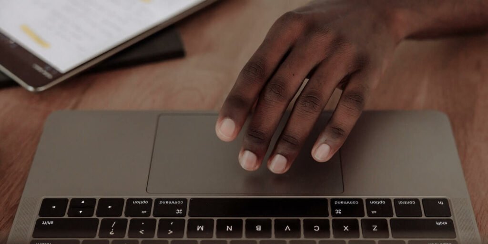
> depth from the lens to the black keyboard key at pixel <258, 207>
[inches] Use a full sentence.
Relative to the camera, the black keyboard key at pixel <258, 207> sits at a depth of 19.2 in.
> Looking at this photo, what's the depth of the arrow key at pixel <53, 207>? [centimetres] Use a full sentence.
The arrow key at pixel <53, 207> lies at roughly 48.8 cm from the camera.
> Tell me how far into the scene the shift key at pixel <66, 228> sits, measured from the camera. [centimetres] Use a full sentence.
From the viewpoint of this photo, the shift key at pixel <66, 228> is 47.6 cm away.
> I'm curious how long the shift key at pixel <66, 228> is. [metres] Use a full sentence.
Based on the photo, the length of the shift key at pixel <66, 228> is estimated at 0.042 m.
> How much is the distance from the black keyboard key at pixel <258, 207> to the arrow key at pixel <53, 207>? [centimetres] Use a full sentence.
The actual distance between the black keyboard key at pixel <258, 207> and the arrow key at pixel <53, 207> is close to 13.7 cm.
